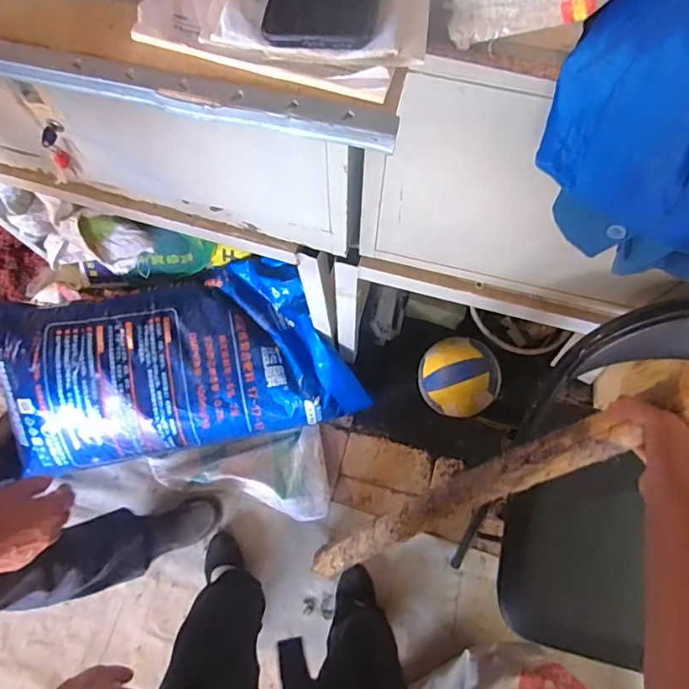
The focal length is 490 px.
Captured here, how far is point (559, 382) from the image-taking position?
67.5 centimetres

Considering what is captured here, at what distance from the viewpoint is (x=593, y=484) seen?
0.812 meters

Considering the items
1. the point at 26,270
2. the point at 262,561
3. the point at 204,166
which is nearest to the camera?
the point at 204,166

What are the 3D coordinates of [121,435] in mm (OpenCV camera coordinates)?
(-515, 206, 1144)

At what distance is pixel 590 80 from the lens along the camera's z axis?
362mm

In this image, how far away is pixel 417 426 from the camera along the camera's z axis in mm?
1296

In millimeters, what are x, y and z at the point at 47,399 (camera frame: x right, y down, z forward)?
(-663, 119, 1100)

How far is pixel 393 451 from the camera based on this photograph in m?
1.291

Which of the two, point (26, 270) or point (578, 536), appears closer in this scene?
point (578, 536)

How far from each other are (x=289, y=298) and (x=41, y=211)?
0.551 meters

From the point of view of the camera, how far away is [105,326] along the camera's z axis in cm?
111.8

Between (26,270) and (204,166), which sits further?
(26,270)

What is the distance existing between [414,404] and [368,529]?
40.5cm

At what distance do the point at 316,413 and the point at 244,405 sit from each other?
173mm

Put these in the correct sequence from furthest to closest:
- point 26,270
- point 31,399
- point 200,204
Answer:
point 26,270 > point 31,399 > point 200,204

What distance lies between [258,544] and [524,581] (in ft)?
2.102

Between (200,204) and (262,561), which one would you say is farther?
(262,561)

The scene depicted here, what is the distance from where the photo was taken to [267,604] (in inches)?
46.75

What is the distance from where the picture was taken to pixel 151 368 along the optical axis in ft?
3.674

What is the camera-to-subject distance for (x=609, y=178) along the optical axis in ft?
1.300

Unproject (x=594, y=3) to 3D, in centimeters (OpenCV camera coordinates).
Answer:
(18.1, -24.7, 33.0)

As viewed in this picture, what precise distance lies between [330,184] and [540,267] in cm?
32.9

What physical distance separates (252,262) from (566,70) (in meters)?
0.898
